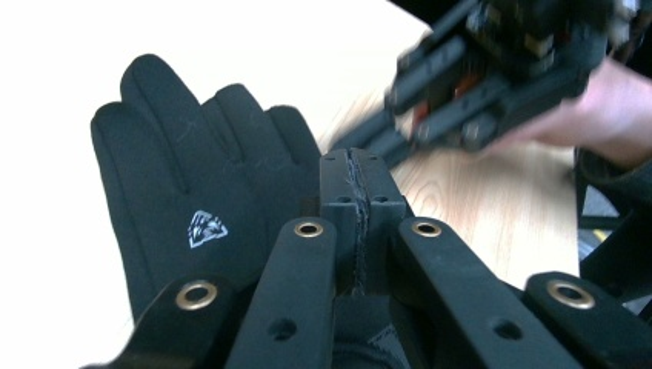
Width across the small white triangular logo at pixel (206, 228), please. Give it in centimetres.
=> 1.6 centimetres
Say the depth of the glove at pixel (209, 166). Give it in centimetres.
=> 18.1 centimetres
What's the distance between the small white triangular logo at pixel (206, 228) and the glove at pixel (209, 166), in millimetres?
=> 36 millimetres
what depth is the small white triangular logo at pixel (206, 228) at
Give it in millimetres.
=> 163 millimetres
